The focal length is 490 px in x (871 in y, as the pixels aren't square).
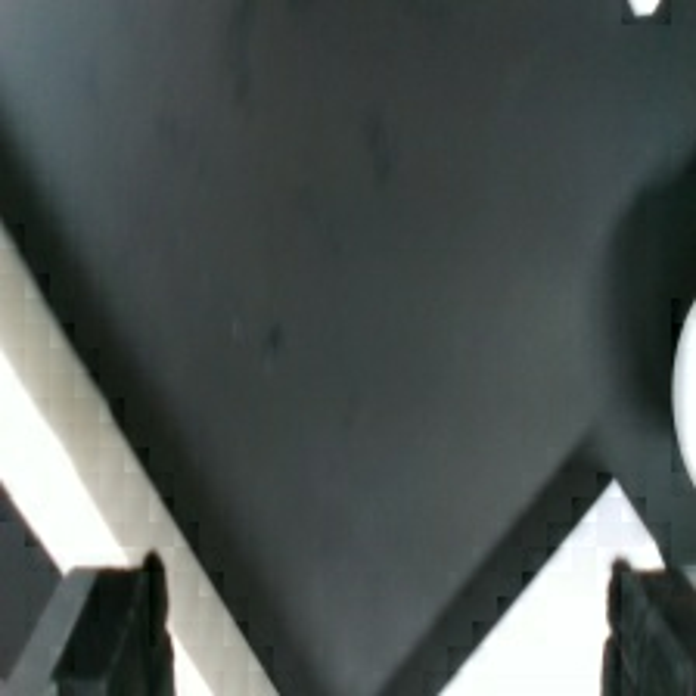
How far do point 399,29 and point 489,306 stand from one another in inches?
2.76

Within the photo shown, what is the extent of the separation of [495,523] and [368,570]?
0.057 metres

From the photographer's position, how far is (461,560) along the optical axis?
0.218 meters

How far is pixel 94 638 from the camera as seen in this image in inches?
2.72

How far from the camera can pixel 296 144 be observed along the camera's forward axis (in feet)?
0.611

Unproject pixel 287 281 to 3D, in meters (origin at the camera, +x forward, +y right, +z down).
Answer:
(0.195, -0.026, -0.014)

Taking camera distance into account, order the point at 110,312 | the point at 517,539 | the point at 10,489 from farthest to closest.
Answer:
the point at 517,539
the point at 110,312
the point at 10,489

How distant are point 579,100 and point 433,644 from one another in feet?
0.470

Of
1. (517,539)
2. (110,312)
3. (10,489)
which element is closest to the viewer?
(10,489)

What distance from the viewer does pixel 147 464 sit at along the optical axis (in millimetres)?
207

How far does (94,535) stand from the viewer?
17.8cm

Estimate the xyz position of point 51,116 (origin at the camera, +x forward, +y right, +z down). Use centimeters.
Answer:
(18.3, -11.2, -4.7)

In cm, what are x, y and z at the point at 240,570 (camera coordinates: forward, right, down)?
(21.7, -4.9, 5.7)

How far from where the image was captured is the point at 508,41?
0.181 meters

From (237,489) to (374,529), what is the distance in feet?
0.196

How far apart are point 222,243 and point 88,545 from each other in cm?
7.8

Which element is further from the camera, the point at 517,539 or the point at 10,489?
the point at 517,539

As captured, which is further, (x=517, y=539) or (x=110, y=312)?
(x=517, y=539)

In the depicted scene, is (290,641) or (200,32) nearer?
(200,32)

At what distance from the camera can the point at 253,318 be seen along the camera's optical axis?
197 mm

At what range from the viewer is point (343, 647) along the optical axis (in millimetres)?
224

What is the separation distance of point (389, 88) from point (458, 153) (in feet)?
0.097

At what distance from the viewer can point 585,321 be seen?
0.200 metres
